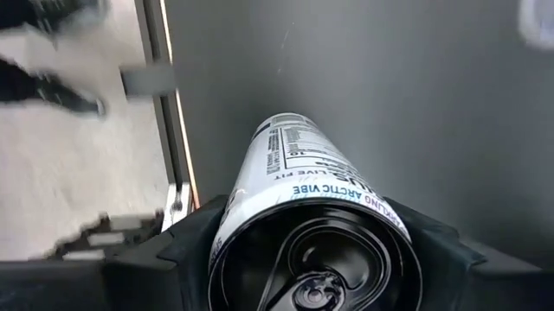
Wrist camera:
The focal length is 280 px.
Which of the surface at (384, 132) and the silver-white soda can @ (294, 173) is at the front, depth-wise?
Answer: The silver-white soda can @ (294, 173)
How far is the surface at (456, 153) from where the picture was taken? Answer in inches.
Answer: 9.2 in
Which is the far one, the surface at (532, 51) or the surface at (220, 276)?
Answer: The surface at (532, 51)
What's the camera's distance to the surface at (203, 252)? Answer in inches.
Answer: 2.9 in
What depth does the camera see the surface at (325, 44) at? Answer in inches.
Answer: 8.6 in
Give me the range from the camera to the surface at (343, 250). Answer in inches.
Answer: 2.9 in
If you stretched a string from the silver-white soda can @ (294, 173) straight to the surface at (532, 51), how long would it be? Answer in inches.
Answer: 9.8 in
